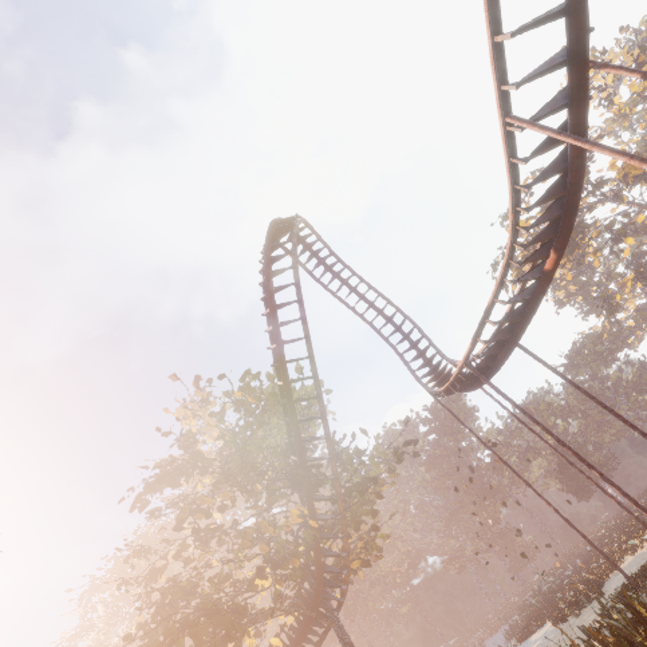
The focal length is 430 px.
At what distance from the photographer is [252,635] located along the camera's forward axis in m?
24.6

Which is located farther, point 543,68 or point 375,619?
point 375,619

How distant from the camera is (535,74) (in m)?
8.67

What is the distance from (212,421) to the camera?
2776 centimetres

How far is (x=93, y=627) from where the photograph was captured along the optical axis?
45.5 metres

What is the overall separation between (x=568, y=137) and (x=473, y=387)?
45.6ft

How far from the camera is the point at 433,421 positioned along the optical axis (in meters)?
74.8

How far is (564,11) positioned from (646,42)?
5690 centimetres

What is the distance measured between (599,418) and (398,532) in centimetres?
3664

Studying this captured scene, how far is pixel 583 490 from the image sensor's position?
177 feet

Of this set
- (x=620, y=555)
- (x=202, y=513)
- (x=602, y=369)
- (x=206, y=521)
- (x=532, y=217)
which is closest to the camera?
(x=202, y=513)

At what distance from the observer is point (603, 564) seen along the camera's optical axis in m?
30.6

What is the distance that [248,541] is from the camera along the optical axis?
18288 millimetres

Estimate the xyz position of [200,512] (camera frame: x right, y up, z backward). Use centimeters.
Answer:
(-586, -876, -2014)

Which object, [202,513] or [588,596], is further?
[588,596]

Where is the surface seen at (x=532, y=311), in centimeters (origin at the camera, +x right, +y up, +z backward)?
(683, 46, -1497)

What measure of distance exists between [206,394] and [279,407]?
6236mm

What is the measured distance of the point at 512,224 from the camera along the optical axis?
12.4 m

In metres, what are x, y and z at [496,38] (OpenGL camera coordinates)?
(3.30, 5.55, -8.32)

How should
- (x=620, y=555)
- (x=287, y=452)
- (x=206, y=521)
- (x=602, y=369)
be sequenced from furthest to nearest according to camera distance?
(x=602, y=369), (x=206, y=521), (x=620, y=555), (x=287, y=452)

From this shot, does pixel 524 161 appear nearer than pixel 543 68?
No

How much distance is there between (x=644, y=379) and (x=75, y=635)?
7808 centimetres

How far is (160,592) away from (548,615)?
94.9 feet
